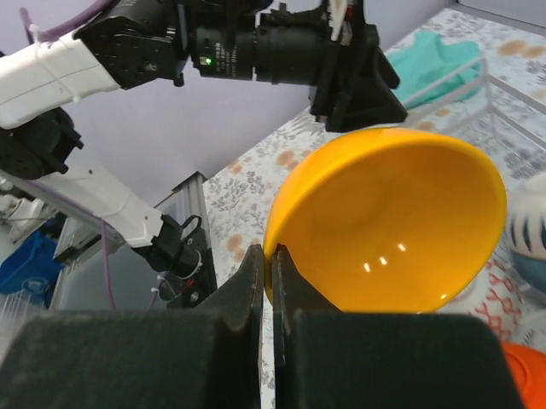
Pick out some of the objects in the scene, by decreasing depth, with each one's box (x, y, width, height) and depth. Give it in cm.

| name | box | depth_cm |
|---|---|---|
| white dish rack | [0, 290, 44, 72] | 208.6 |
| blue plastic bin | [0, 232, 62, 75] | 204.8 |
| teal cloth | [388, 32, 94, 77] | 59.7 |
| white dish rack | [404, 56, 142, 297] | 49.1 |
| red patterned bowl | [439, 259, 83, 81] | 30.2 |
| blue and white bowl | [503, 172, 43, 122] | 30.1 |
| orange bowl | [502, 343, 44, 66] | 24.7 |

